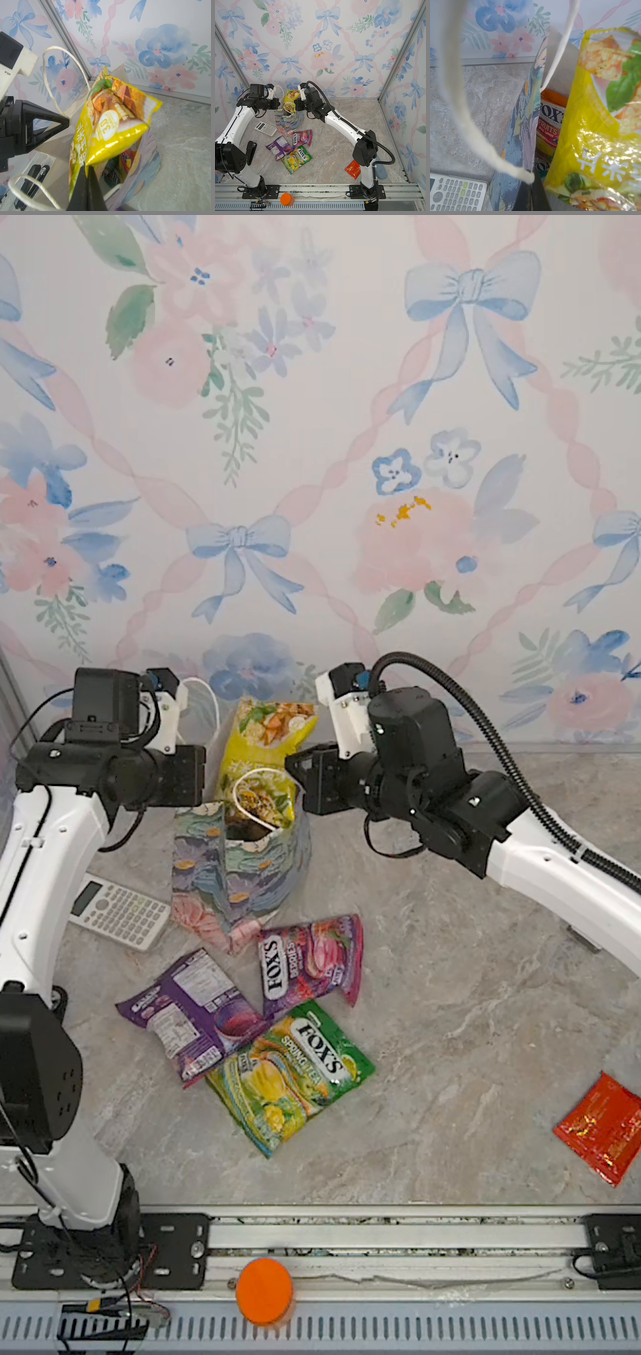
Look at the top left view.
- In this picture, how far from the camera is the surface at <183, 199>?
(A) 301 millimeters (B) 601 millimeters
- A
- Checking: how far is the yellow packet at pixel <110, 128> from my camera right now?
(A) 82 millimeters (B) 116 millimeters (C) 234 millimeters (D) 165 millimeters
- A
- What depth would a depth sensor at the camera report for the surface at <203, 156>?
(A) 337 millimeters (B) 176 millimeters (C) 92 millimeters
- A
- Need to know the nearer one: the surface at <84, 180> or the surface at <68, 50>.
(A) the surface at <84, 180> (B) the surface at <68, 50>
- A
